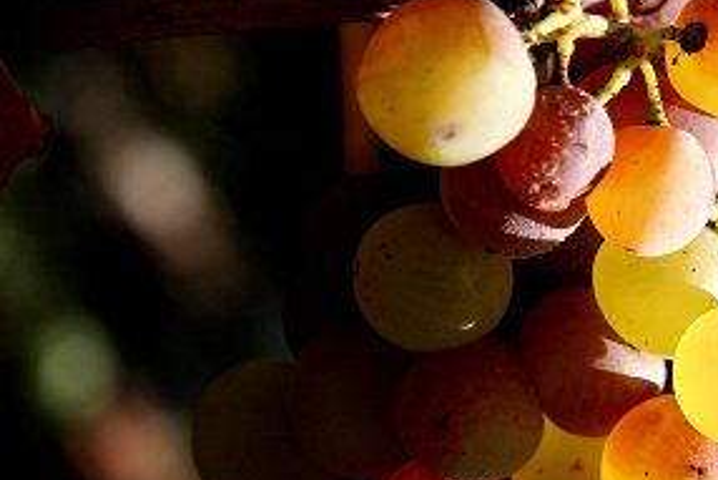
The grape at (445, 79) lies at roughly 0.214 m from the camera.
